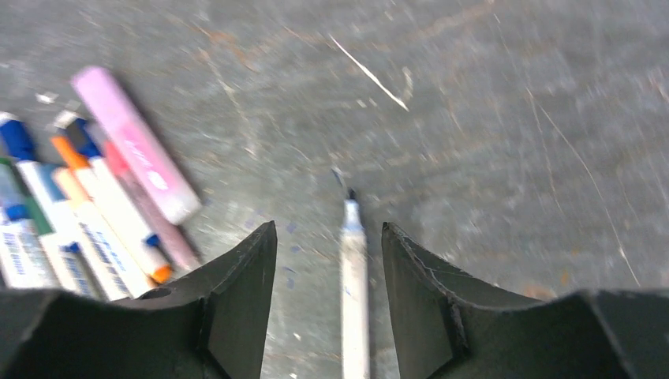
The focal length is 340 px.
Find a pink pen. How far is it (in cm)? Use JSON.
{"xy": [107, 103], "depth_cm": 21.9}
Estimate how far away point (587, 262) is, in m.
0.194
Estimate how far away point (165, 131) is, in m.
0.231
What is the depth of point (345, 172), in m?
0.215
